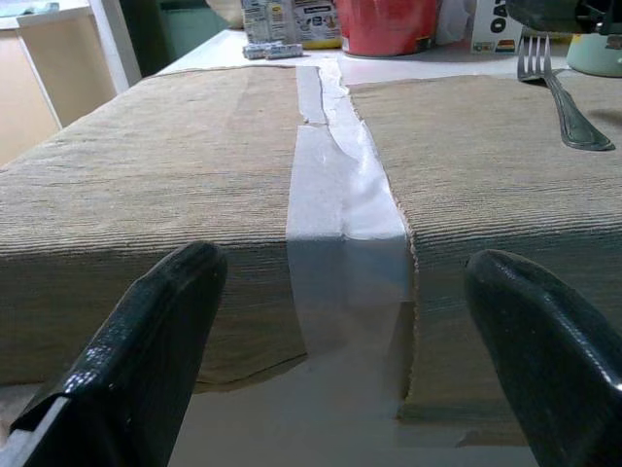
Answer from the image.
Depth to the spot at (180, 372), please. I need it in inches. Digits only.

3.0

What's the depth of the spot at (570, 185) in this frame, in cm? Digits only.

16.8

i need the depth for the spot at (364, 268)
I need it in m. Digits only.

0.156

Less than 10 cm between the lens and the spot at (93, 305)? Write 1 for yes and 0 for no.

0

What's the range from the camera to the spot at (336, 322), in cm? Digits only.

17.8

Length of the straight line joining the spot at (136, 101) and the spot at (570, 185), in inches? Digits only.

12.5

